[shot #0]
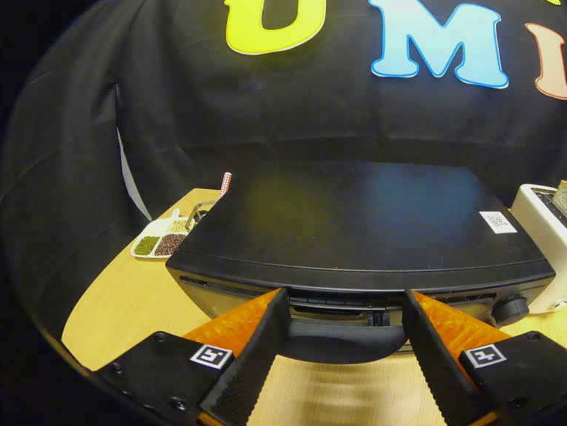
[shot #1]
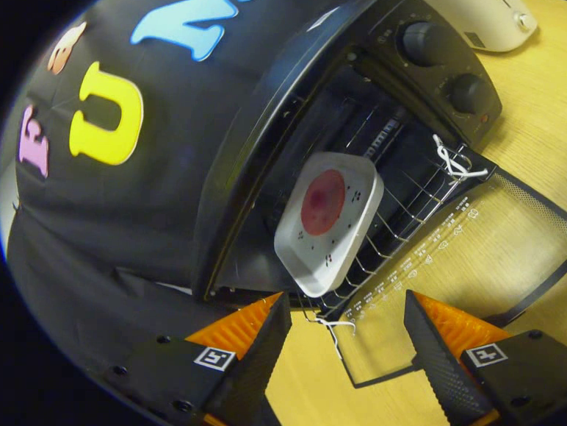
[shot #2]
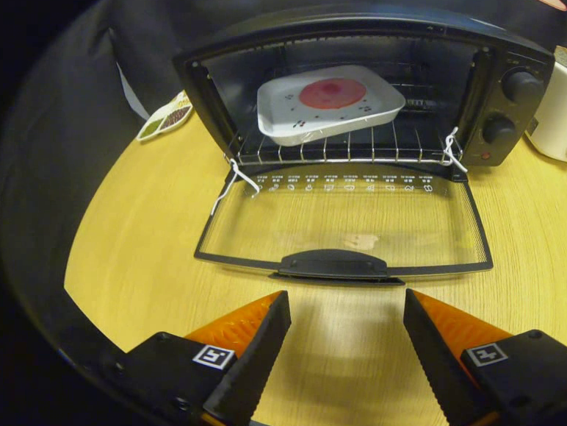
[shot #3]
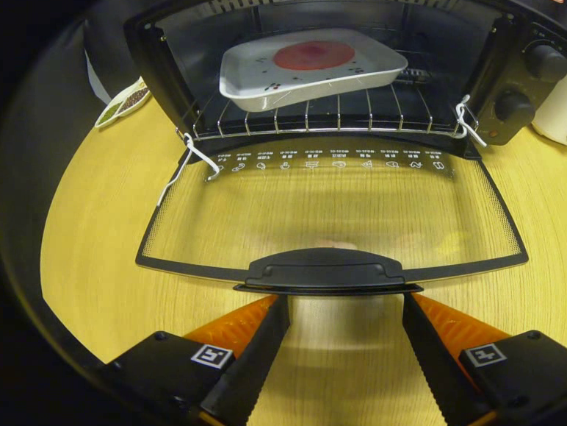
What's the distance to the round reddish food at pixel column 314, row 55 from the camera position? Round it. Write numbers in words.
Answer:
sixteen centimetres
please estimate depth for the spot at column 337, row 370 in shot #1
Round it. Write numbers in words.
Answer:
twenty-three centimetres
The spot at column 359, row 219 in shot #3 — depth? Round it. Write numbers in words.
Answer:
seventeen centimetres
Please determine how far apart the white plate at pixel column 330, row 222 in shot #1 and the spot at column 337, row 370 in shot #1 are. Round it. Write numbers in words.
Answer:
twenty-two centimetres
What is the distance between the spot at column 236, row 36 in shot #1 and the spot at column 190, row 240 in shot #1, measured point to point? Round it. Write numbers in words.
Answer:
seventy-one centimetres
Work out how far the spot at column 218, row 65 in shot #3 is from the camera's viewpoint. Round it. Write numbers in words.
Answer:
nineteen centimetres
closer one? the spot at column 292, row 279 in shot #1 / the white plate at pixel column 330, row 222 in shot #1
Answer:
the white plate at pixel column 330, row 222 in shot #1
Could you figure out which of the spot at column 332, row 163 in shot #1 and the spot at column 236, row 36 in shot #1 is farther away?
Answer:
the spot at column 236, row 36 in shot #1
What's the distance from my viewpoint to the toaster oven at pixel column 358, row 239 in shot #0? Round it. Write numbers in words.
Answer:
seventeen centimetres
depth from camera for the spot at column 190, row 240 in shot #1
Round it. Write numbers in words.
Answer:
seventy-seven centimetres
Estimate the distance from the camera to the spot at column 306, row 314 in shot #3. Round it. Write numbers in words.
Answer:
fourteen centimetres
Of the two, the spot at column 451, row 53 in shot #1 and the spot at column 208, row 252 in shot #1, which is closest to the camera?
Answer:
the spot at column 451, row 53 in shot #1
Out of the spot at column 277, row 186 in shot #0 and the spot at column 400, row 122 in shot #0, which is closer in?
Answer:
the spot at column 277, row 186 in shot #0
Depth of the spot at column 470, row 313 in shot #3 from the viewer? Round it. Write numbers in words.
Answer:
eleven centimetres
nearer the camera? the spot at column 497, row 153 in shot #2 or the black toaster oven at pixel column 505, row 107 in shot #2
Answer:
the black toaster oven at pixel column 505, row 107 in shot #2
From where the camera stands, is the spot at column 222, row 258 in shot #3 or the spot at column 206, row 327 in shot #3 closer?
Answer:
the spot at column 206, row 327 in shot #3
